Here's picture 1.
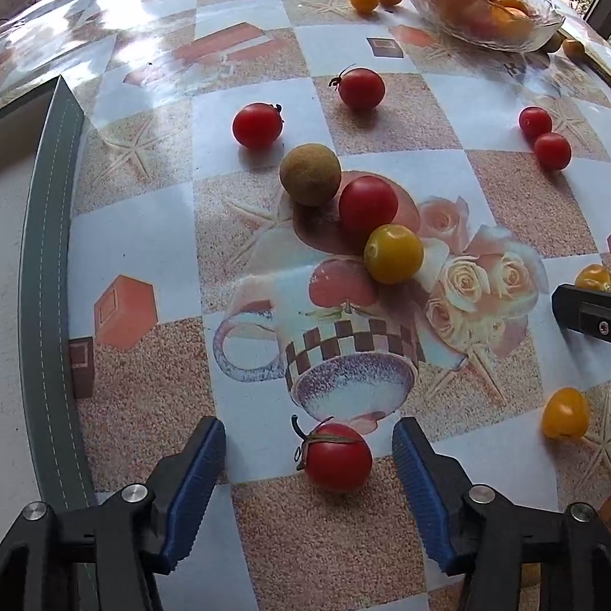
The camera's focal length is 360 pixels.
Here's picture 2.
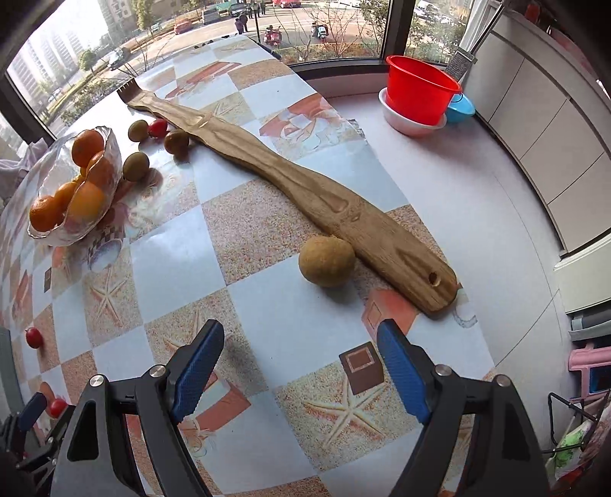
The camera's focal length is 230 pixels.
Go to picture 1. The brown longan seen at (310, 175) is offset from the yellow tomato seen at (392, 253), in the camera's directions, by 2.8 cm to the left, 3.1 cm up and 0.5 cm forward.
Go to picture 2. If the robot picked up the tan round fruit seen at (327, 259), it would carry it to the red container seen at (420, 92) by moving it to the right in the frame.
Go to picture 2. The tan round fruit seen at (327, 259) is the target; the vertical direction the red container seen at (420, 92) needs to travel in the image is down.
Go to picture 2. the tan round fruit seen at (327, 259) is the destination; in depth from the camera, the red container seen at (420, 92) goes closer
